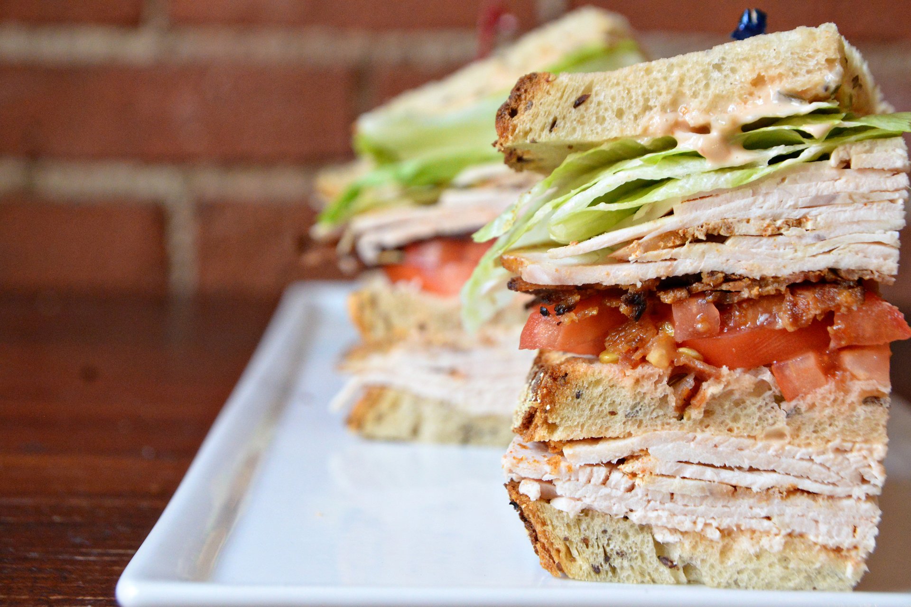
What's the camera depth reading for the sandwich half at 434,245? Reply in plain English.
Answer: It's about 38.5 centimeters away.
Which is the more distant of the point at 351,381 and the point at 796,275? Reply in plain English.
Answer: the point at 351,381
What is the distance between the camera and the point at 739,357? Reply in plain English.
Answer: It's 26.5 centimeters away.
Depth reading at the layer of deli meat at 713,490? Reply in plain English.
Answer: I'd estimate 26.8 centimeters.
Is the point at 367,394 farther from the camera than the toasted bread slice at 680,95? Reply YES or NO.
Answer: YES
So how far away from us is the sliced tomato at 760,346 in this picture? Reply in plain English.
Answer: Around 26.4 centimeters.
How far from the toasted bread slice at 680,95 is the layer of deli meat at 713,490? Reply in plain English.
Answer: That's roughly 8.5 centimeters.
